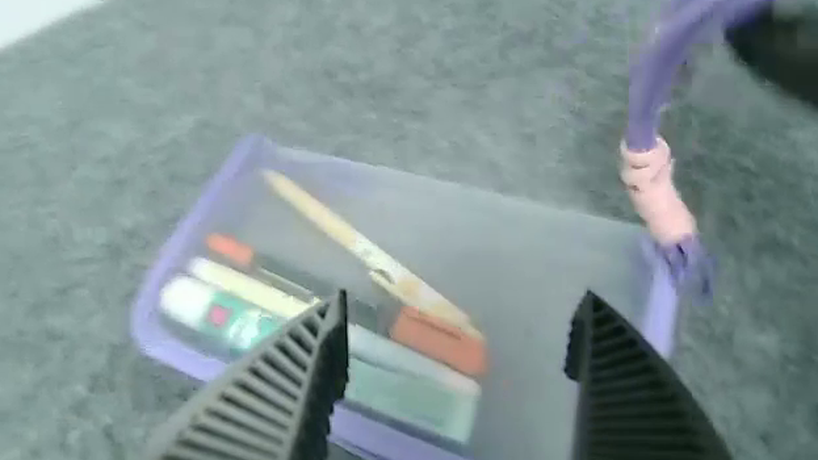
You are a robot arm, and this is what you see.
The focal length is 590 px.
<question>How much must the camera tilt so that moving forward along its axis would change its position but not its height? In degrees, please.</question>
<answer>56°</answer>
